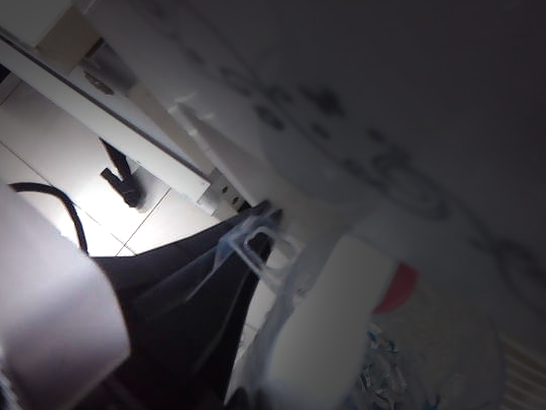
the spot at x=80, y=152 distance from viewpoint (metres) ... 1.282
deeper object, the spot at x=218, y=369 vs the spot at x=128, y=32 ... spot at x=218, y=369
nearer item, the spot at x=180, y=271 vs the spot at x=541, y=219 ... spot at x=541, y=219
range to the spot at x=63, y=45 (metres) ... 0.244
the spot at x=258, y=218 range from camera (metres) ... 0.177
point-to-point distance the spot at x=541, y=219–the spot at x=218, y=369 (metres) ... 0.133
